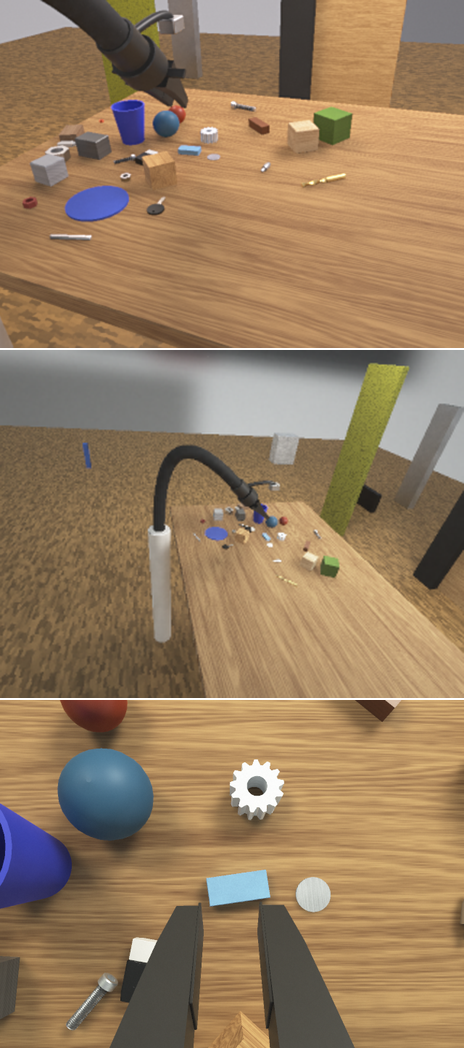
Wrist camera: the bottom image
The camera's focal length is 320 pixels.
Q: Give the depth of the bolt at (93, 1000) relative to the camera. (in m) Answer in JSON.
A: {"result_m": 0.213}
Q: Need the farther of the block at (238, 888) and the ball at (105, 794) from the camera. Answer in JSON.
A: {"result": "block"}
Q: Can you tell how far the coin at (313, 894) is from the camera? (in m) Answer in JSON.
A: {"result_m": 0.228}
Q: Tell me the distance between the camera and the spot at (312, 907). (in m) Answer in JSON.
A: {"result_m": 0.228}
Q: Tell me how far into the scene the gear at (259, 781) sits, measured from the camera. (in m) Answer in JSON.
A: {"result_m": 0.223}
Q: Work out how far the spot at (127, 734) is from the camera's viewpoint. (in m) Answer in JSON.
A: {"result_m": 0.237}
